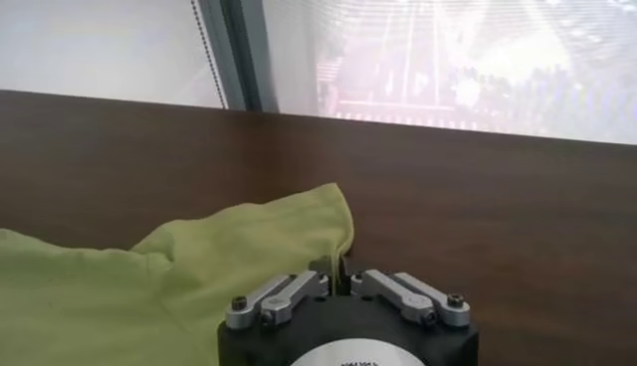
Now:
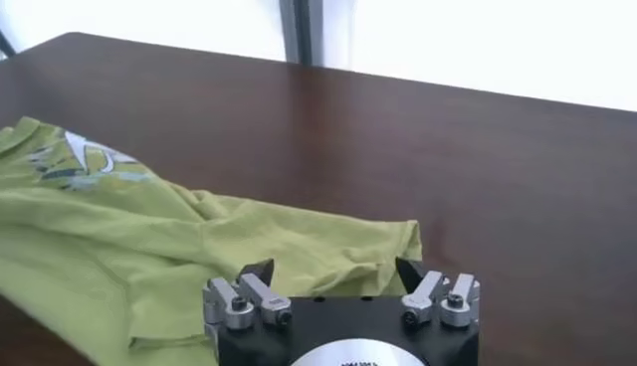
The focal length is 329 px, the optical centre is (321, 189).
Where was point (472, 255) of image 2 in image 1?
out of view
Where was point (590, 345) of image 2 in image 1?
out of view
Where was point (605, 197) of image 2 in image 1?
out of view
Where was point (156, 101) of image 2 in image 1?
out of view
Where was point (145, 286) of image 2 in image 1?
out of view
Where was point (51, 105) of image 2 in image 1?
out of view
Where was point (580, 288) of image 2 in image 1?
out of view
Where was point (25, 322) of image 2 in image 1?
out of view
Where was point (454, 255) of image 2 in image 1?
out of view
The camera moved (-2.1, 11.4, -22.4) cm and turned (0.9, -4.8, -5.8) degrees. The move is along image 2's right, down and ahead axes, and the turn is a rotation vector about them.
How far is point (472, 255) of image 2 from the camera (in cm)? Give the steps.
Match in image 1: out of view, so can't triangulate
Estimated depth ≈ 32.6 cm
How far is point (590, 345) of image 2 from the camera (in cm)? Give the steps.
Match in image 1: out of view, so can't triangulate
Estimated depth ≈ 26.3 cm
